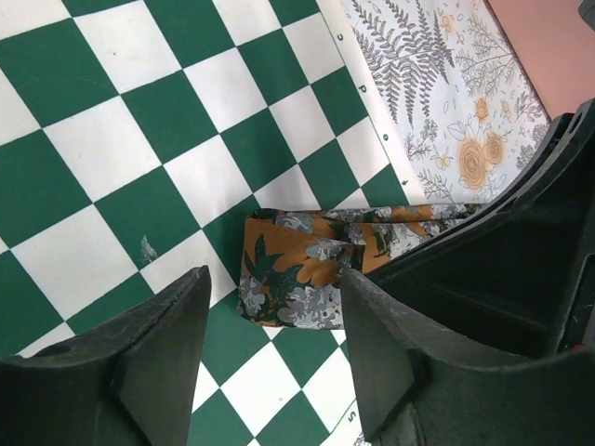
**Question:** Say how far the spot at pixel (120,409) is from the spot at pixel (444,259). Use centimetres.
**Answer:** ~13.1 cm

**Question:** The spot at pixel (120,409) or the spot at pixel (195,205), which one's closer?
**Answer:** the spot at pixel (120,409)

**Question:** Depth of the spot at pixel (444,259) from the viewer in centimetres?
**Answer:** ~16.1 cm

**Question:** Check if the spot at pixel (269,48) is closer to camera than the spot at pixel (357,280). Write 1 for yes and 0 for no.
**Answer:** 0

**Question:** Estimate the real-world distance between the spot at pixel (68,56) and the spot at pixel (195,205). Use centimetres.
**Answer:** ~8.7 cm

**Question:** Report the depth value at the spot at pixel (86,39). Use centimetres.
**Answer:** ~17.6 cm

